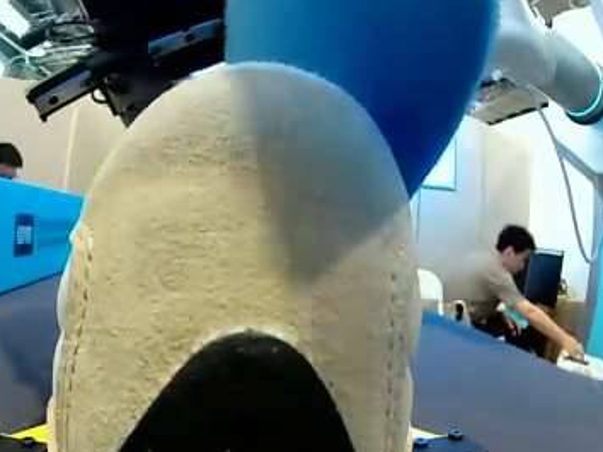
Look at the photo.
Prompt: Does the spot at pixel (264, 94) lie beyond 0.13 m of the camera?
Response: No.

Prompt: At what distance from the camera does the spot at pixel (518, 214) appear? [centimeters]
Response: Approximately 261.9 cm.

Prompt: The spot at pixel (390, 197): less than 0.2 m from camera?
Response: Yes.

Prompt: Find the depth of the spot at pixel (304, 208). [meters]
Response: Around 0.065 m.

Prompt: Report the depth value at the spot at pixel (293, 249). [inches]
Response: Roughly 2.5 in.

